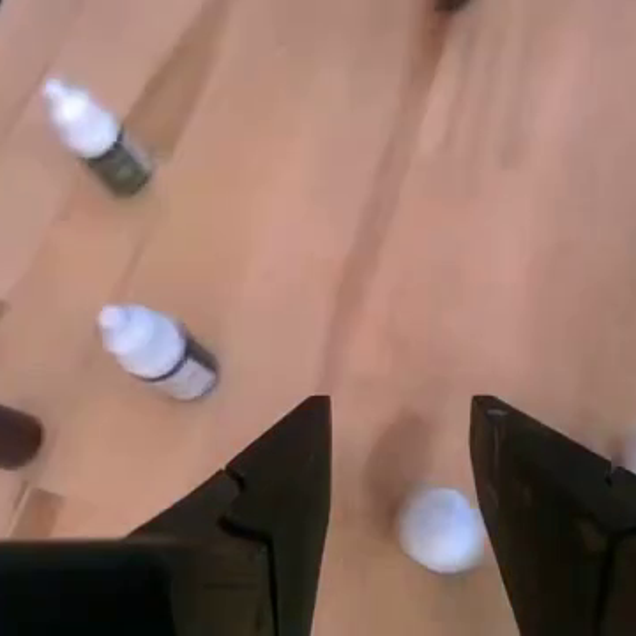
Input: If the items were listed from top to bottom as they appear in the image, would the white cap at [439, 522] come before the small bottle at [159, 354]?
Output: no
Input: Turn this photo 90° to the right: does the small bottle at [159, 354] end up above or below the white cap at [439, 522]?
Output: above
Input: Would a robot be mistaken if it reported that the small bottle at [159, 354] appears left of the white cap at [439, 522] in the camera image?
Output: no
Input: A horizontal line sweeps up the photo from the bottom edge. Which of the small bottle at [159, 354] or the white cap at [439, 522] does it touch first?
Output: the white cap
